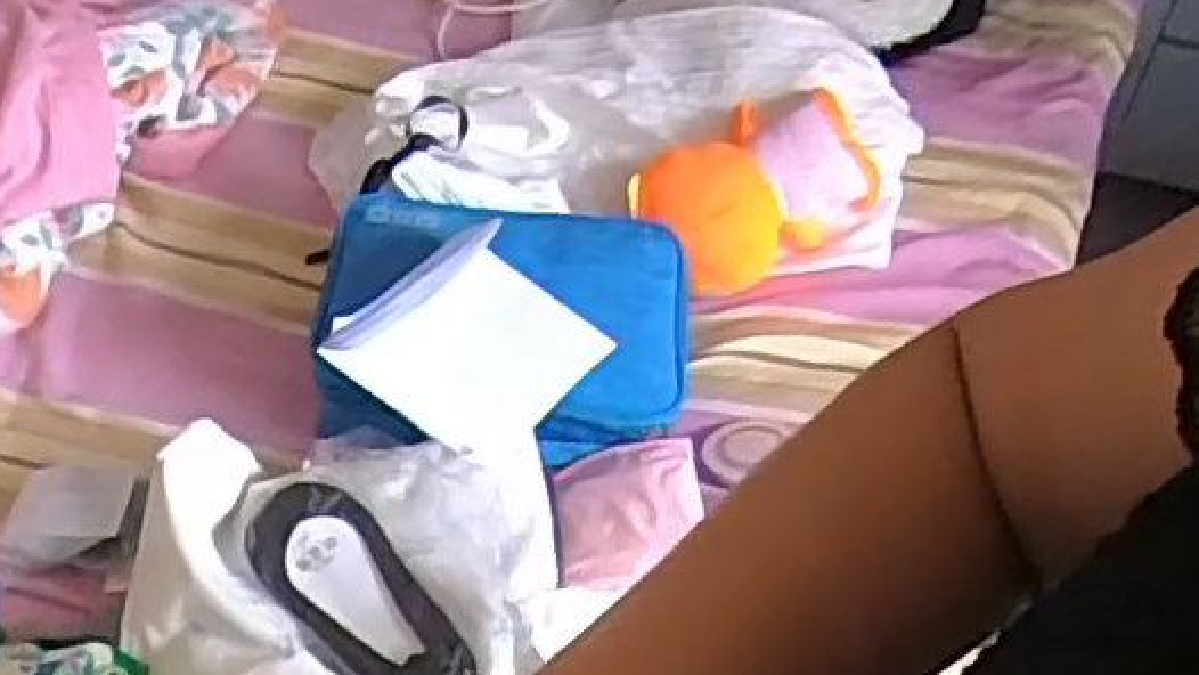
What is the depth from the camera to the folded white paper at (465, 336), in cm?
92.5
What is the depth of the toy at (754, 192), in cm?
109.0
